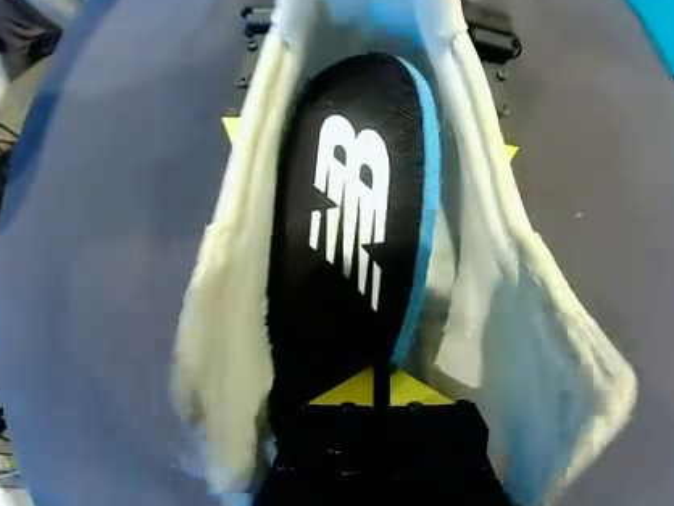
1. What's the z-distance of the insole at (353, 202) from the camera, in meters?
About 0.099m.
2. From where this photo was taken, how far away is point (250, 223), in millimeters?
Its depth is about 81mm.
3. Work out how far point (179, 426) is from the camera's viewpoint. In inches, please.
About 6.1in from the camera.
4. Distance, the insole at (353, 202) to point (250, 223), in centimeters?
That's roughly 3.2cm.
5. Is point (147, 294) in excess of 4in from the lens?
Yes.
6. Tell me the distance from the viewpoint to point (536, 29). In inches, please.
Looks like 7.0in.
